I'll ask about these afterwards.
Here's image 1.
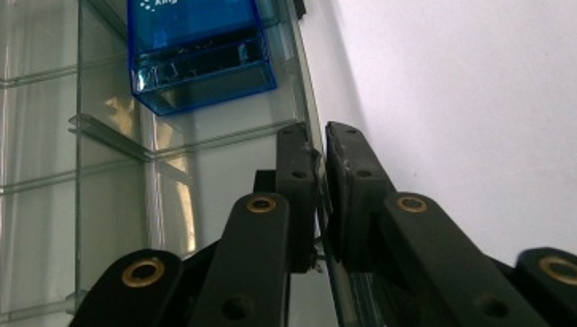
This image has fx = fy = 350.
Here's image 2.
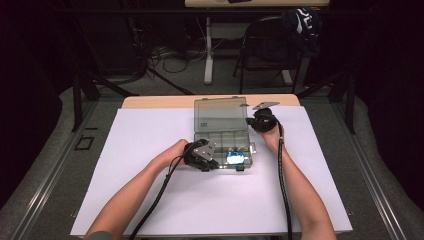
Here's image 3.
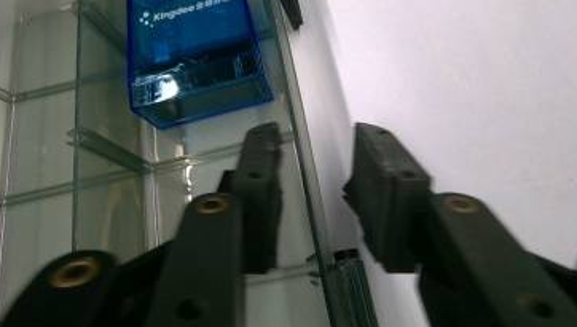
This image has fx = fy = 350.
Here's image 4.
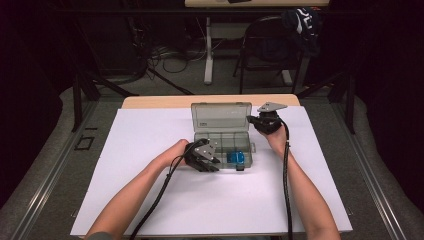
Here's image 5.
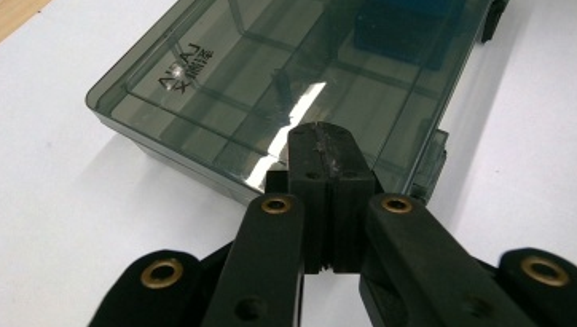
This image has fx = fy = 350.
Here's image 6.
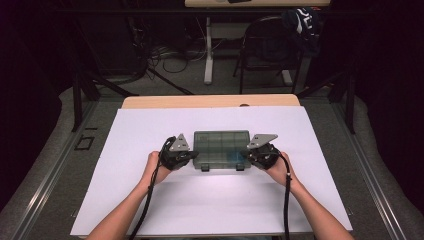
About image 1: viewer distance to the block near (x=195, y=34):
12.3 cm
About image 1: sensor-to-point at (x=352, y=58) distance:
13.6 cm
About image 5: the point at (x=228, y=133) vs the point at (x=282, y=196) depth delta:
10.4 cm
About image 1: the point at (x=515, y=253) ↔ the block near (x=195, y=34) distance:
13.1 cm
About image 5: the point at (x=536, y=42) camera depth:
18.7 cm
